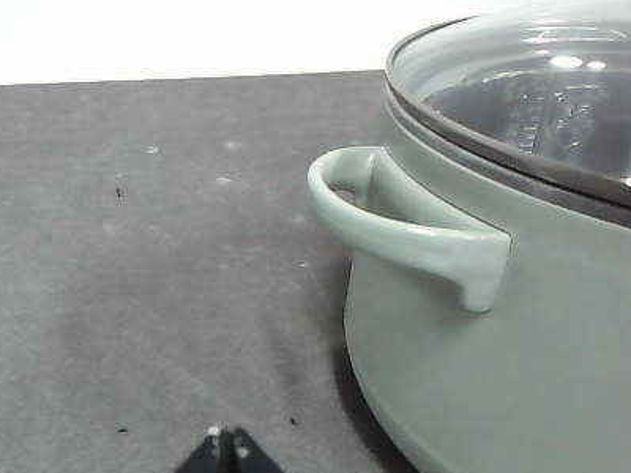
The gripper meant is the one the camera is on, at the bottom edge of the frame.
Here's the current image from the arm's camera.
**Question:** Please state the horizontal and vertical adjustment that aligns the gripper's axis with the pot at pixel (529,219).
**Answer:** The alignment correction needed for the pot at pixel (529,219) in the end effector's frame is 7.8 cm right and 2.8 cm up.

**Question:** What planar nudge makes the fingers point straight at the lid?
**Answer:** The offset is 16.1 cm right and 4.8 cm up.

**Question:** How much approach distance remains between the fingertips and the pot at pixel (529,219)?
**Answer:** The pot is 6.8 cm ahead.

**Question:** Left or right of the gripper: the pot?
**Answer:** I'd say right.

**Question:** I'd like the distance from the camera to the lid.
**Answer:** Close to 32.1 cm.

